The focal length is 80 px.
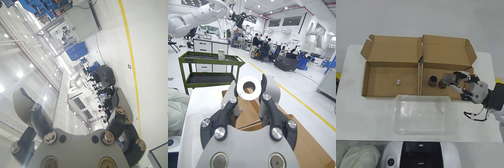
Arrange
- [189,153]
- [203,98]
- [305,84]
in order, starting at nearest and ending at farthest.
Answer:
[189,153]
[203,98]
[305,84]

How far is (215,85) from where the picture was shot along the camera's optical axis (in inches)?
40.47

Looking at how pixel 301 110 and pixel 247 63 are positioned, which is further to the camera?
pixel 247 63

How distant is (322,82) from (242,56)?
4.068m

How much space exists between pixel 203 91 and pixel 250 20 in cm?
852.3

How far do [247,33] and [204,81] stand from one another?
21.808 ft

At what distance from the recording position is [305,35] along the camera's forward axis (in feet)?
18.033

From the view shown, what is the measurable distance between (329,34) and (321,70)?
332.9cm

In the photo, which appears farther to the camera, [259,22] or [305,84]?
[259,22]

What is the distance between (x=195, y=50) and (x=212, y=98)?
1.476 meters

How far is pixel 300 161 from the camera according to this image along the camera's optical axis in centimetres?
30.8

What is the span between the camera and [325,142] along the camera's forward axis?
3.388ft

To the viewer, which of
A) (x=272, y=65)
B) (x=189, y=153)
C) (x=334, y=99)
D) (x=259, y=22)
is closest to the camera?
(x=189, y=153)

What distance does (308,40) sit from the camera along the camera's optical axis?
19.088 ft

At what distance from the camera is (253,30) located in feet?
22.728

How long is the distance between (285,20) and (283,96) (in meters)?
7.837

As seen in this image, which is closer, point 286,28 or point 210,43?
point 210,43

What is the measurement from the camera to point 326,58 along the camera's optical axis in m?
6.153

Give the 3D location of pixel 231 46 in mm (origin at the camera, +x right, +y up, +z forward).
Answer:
(-1797, 3172, 6315)

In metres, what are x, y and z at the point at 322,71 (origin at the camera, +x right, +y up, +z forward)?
(5.628, 0.960, 5.727)

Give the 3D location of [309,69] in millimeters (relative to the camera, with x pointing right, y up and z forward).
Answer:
(4608, 1183, 5851)

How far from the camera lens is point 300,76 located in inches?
142.31

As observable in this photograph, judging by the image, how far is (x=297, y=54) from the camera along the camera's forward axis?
12.279 feet
